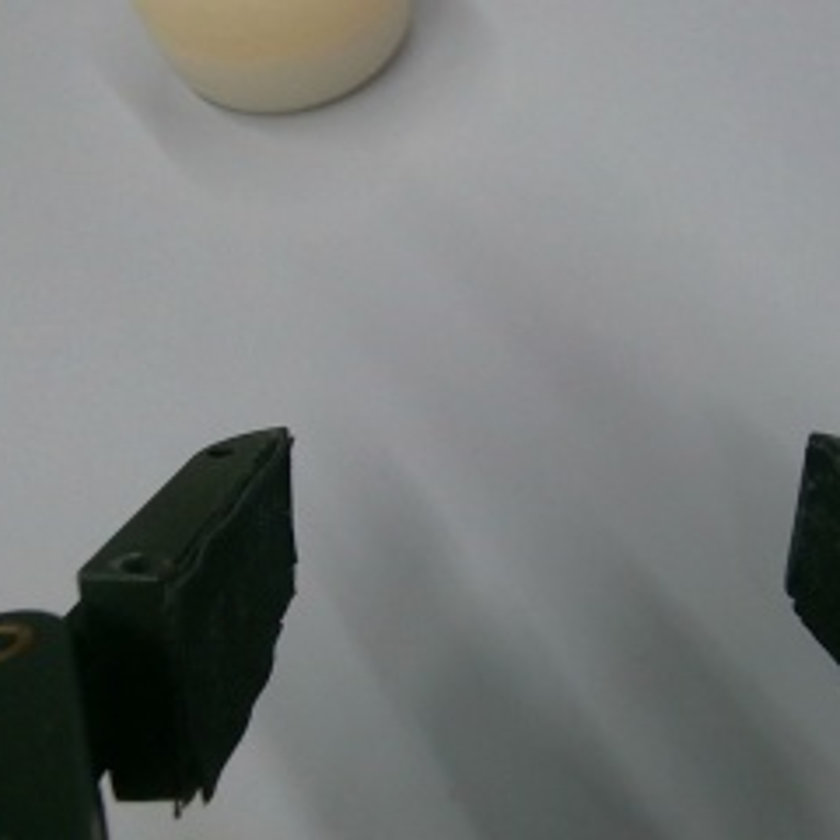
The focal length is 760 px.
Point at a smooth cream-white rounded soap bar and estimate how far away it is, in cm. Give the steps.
Position in the image: (271, 57)
Endpoints: (169, 56), (390, 56)
Size in pixels = 390 − 169 = 221 px
Real size ≈ 5.0 cm
Distance = focal length × real size ÷ size in pixels = 760 × 5.0 ÷ 221 = 17.2 cm
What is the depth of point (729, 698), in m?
0.118
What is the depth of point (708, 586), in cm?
12.6
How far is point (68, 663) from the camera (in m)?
0.059
